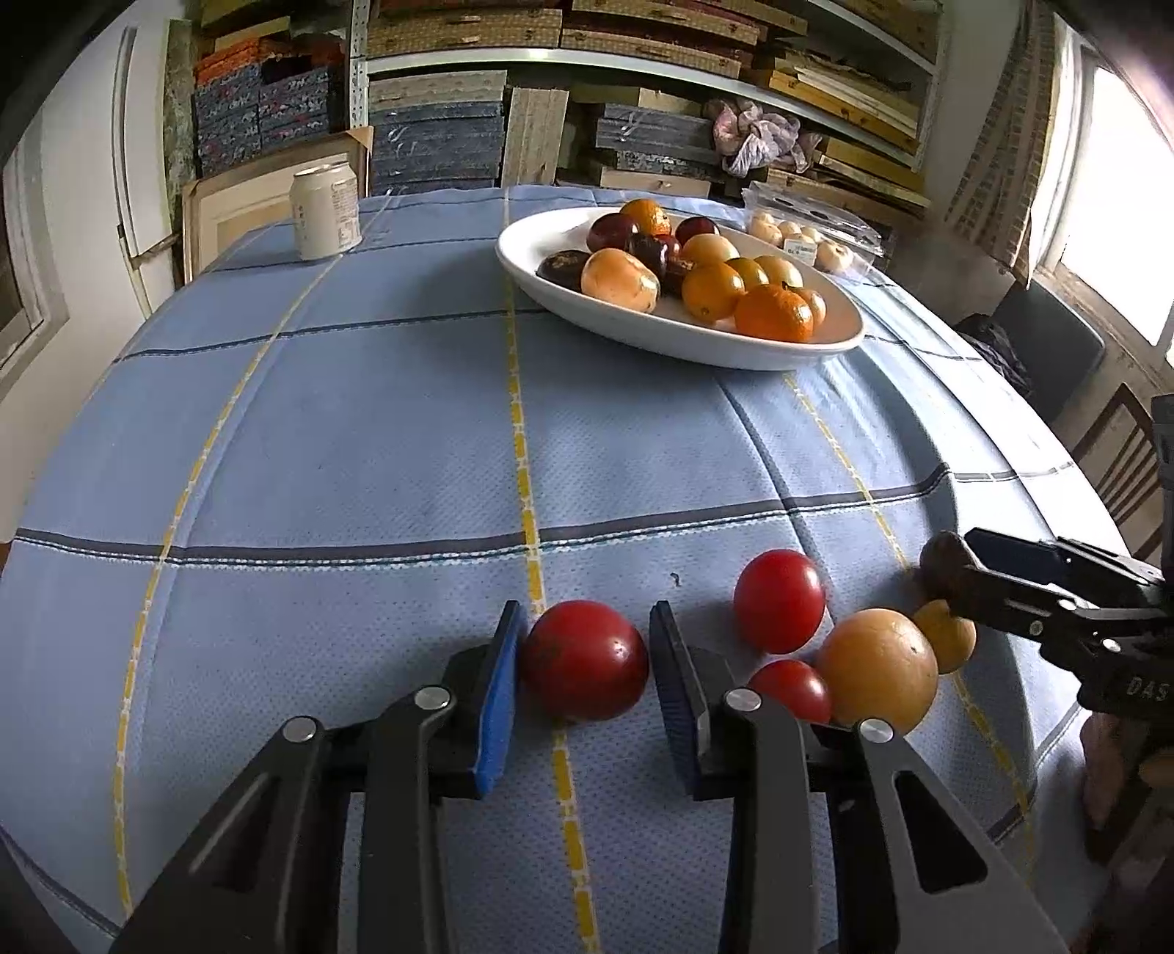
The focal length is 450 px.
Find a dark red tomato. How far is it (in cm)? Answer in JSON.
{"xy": [585, 658], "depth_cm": 10.2}
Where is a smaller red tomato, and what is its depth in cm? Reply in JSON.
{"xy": [793, 688], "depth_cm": 10.4}
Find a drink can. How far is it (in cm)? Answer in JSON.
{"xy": [324, 211], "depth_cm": 28.0}
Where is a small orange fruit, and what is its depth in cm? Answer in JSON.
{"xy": [946, 635], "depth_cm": 11.9}
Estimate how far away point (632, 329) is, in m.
0.199
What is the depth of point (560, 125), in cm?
97.2
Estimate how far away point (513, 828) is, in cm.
9.2
